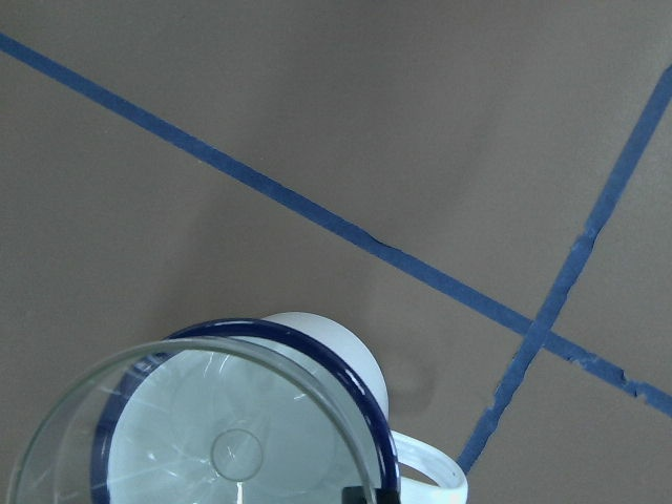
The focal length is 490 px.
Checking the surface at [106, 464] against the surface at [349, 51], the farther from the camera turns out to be the surface at [349, 51].
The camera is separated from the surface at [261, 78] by 28 centimetres.
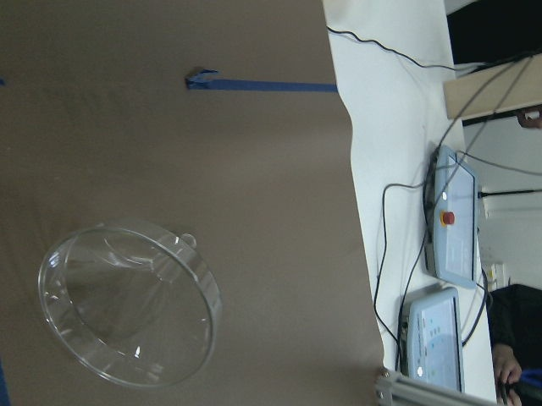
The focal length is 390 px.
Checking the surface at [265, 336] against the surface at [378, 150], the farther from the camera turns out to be the surface at [378, 150].
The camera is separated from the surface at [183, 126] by 34 centimetres.
